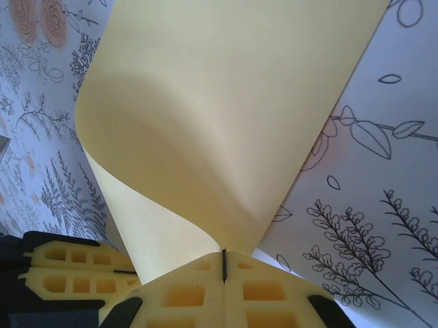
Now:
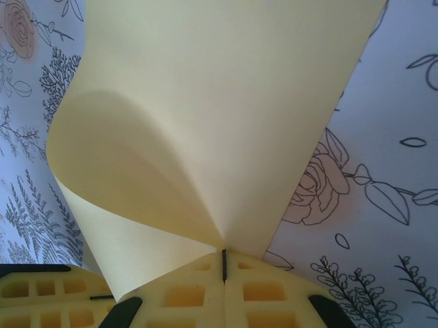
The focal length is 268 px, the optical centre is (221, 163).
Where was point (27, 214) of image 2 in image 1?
[59, 194]
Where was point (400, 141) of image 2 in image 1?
[379, 79]
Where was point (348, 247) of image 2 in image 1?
[338, 188]
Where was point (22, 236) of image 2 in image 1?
[55, 215]
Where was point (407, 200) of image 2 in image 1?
[388, 135]
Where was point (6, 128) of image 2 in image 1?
[42, 114]
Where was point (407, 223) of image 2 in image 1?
[389, 158]
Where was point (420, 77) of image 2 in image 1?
[392, 16]
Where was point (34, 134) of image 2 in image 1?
[65, 116]
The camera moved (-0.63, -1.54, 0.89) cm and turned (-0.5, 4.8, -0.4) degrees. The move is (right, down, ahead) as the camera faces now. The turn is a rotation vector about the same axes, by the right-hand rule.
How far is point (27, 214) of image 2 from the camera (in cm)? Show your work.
In image 1: (59, 194)
Lens distortion: small
With the camera's turn undone = (59, 194) rotated by (0.5, -4.8, 0.4) degrees = (27, 192)
Parallax in y = 192 - 214 = -22 px
Pixels from centre = 192 - 163 = 29 px
Depth = (focal length * move down - pixels from centre * move ahead) / parallax = (268 * (-1.54) - 29 * 0.89) / (-22) = (-412.72 - 25.81) / (-22) = -438.53 / (-22) = 19.9 cm
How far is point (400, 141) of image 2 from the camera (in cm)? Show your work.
In image 1: (379, 79)
Lens distortion: small
With the camera's turn undone = (379, 79) rotated by (0.5, -4.8, 0.4) degrees = (351, 81)
Parallax in y = 81 - 141 = -60 px
Pixels from centre = 81 - 163 = -82 px
Depth = (focal length * move down - pixels from centre * move ahead) / parallax = (268 * (-1.54) - (-82) * 0.89) / (-60) = (-412.72 - (-72.98)) / (-60) = -339.74 / (-60) = 5.7 cm
